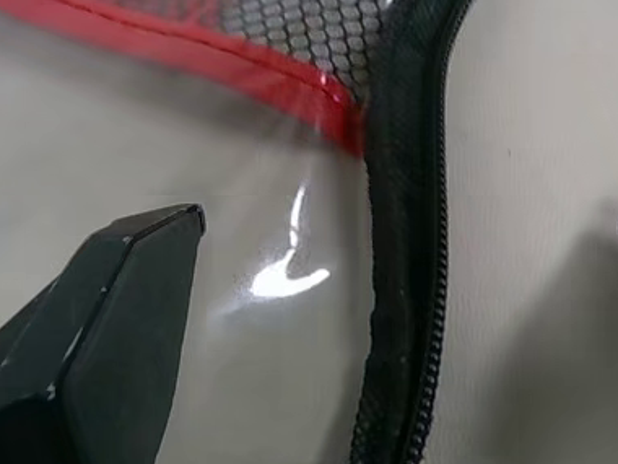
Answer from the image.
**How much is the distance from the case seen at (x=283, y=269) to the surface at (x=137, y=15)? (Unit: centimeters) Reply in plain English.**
Straight-line distance, the case seen at (x=283, y=269) to the surface at (x=137, y=15): 5.7 cm.

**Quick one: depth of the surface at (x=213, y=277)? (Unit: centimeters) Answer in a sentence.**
The surface at (x=213, y=277) appears at a camera distance of 11.7 cm.

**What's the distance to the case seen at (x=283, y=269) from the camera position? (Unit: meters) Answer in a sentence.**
The case seen at (x=283, y=269) lies at roughly 0.115 m from the camera.

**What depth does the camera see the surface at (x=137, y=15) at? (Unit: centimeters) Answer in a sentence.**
Looking through the camera, the surface at (x=137, y=15) is about 12.4 cm away.

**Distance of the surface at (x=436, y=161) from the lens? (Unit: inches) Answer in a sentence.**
The depth of the surface at (x=436, y=161) is 4.2 in.

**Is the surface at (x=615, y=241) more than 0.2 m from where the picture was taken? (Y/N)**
N

